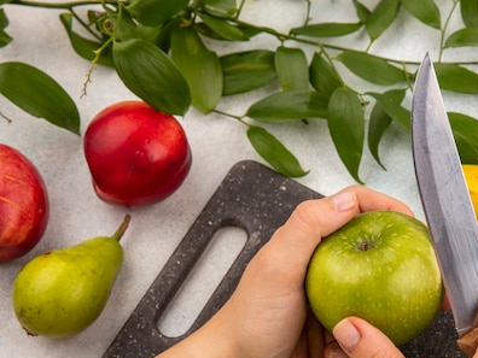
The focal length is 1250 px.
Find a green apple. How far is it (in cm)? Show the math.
Location: (377, 275)
Endpoints: (308, 268), (442, 282)
Size in pixels = sqrt((442 - 308)**2 + (282 - 268)**2) = 135 px
Actual size ~ 7.2 cm
Distance from the camera = focal length * actual size / size in pixels = 1250 * 7.2 / 135 = 66.7 cm
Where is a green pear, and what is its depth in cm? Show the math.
Location: (68, 286)
Endpoints: (21, 324), (129, 219)
Size in pixels = sqrt((129 - 21)**2 + (324 - 219)**2) = 151 px
Actual size ~ 9.4 cm
Distance from the camera = focal length * actual size / size in pixels = 1250 * 9.4 / 151 = 77.8 cm
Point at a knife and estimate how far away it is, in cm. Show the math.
Location: (448, 209)
Endpoints: (426, 54), (472, 353)
Size in pixels = sqrt((472 - 426)**2 + (353 - 54)**2) = 303 px
Actual size ~ 16.2 cm
Distance from the camera = focal length * actual size / size in pixels = 1250 * 16.2 / 303 = 66.8 cm
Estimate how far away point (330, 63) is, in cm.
85.5
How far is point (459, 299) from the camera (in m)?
0.672
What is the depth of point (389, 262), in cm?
66.3
